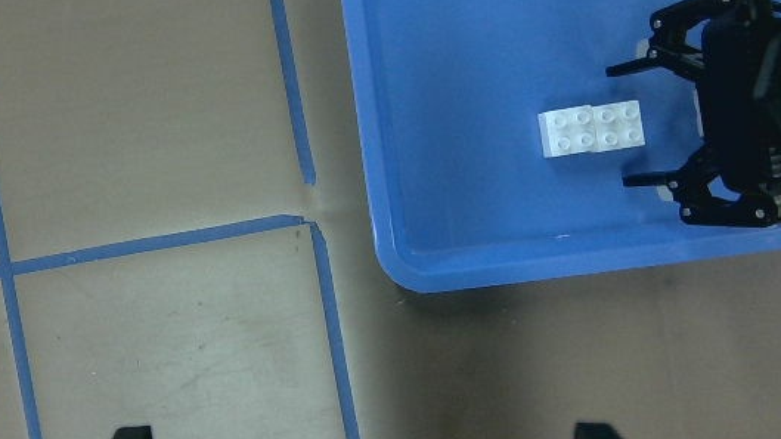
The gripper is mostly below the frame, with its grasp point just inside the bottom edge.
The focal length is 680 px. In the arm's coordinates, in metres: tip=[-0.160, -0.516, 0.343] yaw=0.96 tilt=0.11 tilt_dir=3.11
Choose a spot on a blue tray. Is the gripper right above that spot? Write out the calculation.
Blue tray: pixel (492, 6)
Where the gripper would land: (359, 256)
Offset right in the picture ≈ 0.098 m
Offset up in the picture ≈ 0.184 m
Picture right, in the arm's axes = (cos(yaw), sin(yaw)) = (cos(0.96), sin(0.96)) = (0.574, 0.819)
Picture up, in the arm's axes = (-sin(yaw), cos(yaw)) = (-0.819, 0.574)
Move = offset right × picture right + offset up × picture up = 0.098 × (0.574, 0.819) + 0.184 × (-0.819, 0.574) = (-0.094, 0.186) m
Target = tip + move = (-0.160, -0.516) + (-0.094, 0.186) = (-0.254, -0.330) m
Distance to move = √((-0.094)² + 0.186²) = 0.208 m
Lined up (within 0.02 m)? 0.208 ≥ 0.02, so no
